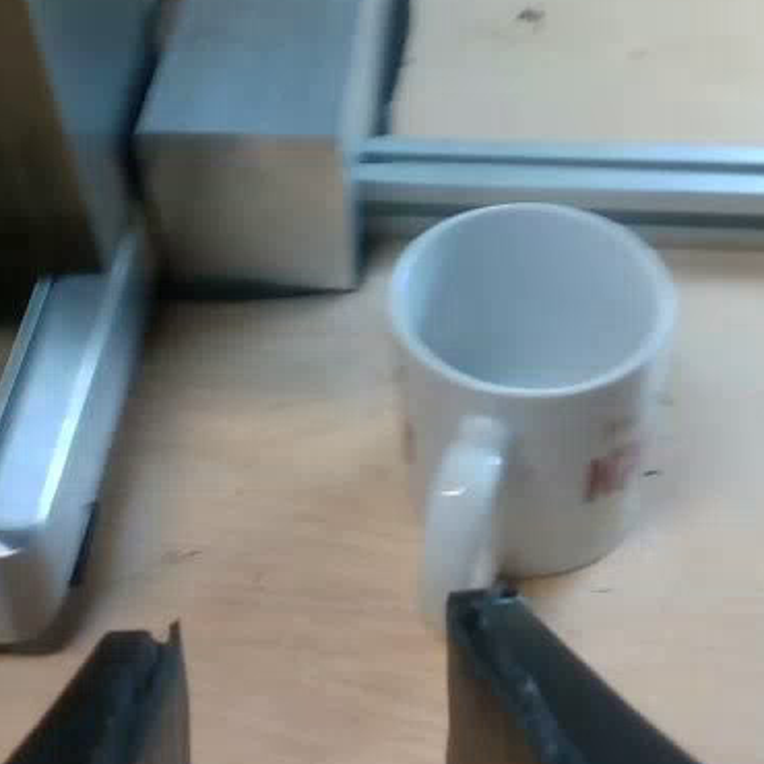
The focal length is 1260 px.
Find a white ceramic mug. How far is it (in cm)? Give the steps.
Pixel: (533, 314)
Opposite edges: (522, 205), (559, 571)
Size in pixels = √((559 − 522)² + (571 − 205)²) = 368 px
True size ≈ 11.9 cm
Depth = focal length × true size / size in pixels = 1260 × 11.9 / 368 = 40.7 cm
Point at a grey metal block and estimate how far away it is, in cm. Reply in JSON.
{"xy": [257, 118], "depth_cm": 46.3}
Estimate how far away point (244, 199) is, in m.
0.480
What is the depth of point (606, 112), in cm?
57.3
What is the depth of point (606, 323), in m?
0.401
